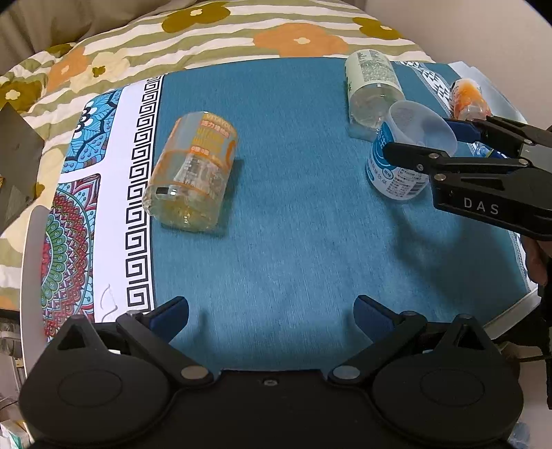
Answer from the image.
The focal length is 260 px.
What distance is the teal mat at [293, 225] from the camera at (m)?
about 0.210 metres
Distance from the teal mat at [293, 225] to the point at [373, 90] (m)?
about 0.153 metres
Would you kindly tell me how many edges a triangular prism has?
Nine edges
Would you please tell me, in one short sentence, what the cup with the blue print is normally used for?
It is normally used for holding a drink.
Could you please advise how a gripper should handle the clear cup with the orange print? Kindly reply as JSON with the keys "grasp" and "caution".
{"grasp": "Close the fingers gently around opposite sides of the cup's body", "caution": "Use light force, as the thin clear wall could bend or crack"}
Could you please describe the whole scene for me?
A robot's wrist camera looks down at a blue surface with patterned borders, on which a few clear containers with printed designs are resting. A black robotic gripper reaches in from the right and is at one of the cups, while a striped cloth with a floral design lies behind. Dark gripper fingers also show along the bottom edge.
